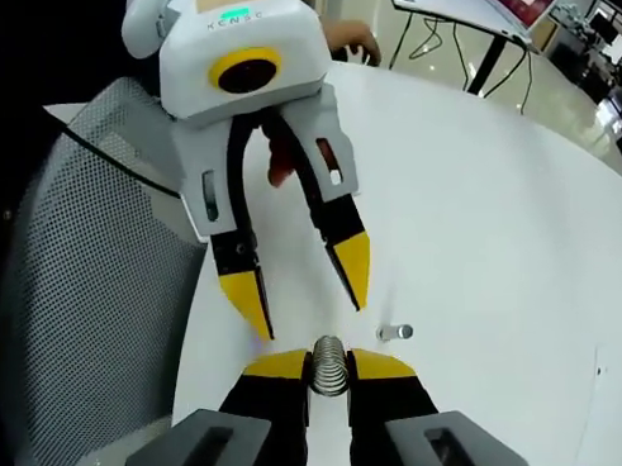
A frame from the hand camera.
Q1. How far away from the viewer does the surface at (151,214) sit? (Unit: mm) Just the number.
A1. 228

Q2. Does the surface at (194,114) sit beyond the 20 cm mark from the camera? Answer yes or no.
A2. No

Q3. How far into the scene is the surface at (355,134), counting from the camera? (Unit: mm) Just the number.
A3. 327

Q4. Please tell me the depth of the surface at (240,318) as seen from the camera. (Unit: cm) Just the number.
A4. 23.5

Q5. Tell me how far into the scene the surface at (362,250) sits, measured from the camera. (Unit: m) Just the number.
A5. 0.146

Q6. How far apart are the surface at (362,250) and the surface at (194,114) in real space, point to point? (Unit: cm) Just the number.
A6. 11.0

